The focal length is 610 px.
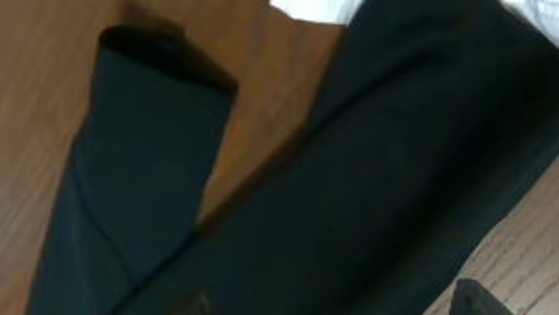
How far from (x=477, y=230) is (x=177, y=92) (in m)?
0.16

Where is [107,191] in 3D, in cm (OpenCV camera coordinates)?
(-9.7, 1.8, 35.5)

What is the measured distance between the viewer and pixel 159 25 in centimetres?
31.8

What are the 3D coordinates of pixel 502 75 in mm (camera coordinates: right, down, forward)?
(94, -34, 246)

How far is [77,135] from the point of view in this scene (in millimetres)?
358

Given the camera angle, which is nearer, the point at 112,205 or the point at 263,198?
the point at 263,198

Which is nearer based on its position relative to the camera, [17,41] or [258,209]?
[258,209]

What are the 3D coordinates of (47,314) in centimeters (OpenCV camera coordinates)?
(-14.5, 9.7, 40.0)

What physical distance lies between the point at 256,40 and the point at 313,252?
109 mm

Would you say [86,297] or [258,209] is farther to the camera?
[86,297]

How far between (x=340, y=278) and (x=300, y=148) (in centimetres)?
6.7

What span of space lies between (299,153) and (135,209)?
0.11 metres

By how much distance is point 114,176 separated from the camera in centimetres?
35.1

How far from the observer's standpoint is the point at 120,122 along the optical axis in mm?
340

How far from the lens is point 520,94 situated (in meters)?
0.24

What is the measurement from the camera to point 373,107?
0.904ft

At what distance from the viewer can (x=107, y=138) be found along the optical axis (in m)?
0.35

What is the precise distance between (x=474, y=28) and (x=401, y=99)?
4.5cm

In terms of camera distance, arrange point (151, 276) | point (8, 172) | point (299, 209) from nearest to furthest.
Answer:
point (299, 209) < point (151, 276) < point (8, 172)

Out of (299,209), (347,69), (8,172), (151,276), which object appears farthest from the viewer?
(8,172)

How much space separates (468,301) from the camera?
0.303 feet

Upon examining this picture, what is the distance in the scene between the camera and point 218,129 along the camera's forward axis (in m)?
0.31

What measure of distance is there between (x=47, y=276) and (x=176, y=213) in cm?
11.2
